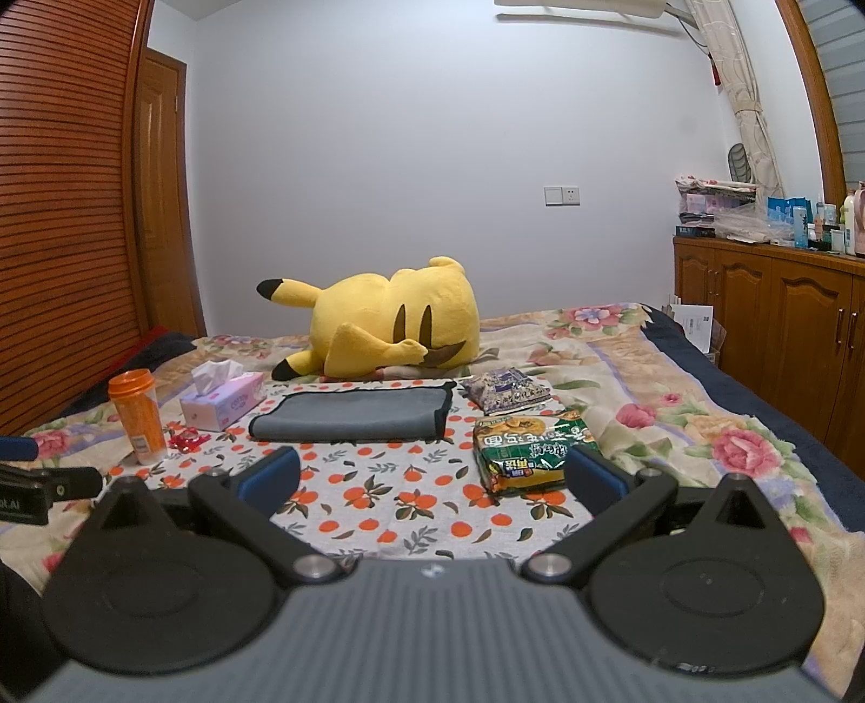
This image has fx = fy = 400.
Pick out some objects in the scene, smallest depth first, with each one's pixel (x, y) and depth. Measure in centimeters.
- green snack bag: [514, 454], 42.5 cm
- orange plastic cup: [132, 392], 46.0 cm
- red candy wrapper: [187, 440], 55.3 cm
- purple tissue box: [215, 411], 59.5 cm
- gray folded cloth: [419, 412], 60.6 cm
- yellow plush toy: [361, 324], 85.3 cm
- wooden door: [743, 291], 118.9 cm
- wooden door: [693, 264], 157.1 cm
- white wall socket: [571, 194], 174.7 cm
- wooden door: [172, 300], 178.3 cm

